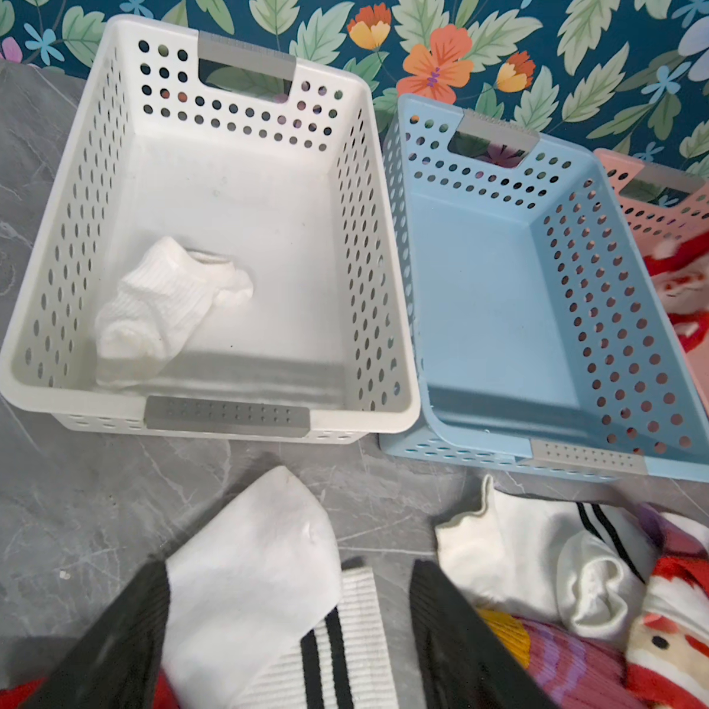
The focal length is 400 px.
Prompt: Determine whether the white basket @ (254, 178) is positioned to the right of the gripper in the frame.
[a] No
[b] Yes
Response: a

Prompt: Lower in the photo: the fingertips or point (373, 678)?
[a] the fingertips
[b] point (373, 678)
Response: b

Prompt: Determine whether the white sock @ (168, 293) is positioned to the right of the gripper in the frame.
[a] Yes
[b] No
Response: b

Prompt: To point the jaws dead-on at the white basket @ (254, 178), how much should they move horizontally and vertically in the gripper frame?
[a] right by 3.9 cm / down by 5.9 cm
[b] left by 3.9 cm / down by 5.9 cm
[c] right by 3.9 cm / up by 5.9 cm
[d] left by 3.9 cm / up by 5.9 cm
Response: d

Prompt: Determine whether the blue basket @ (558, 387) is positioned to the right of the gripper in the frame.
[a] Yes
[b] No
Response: a

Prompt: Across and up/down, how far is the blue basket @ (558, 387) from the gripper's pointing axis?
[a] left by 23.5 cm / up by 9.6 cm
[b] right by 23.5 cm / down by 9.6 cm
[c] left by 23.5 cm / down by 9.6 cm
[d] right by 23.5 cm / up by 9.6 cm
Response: b

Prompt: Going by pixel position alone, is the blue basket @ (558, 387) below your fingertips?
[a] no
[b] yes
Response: a

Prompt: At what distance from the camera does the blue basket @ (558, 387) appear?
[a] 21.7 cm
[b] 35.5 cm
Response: b

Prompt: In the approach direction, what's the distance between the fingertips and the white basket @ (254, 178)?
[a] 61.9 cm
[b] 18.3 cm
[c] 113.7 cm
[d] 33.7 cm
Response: d

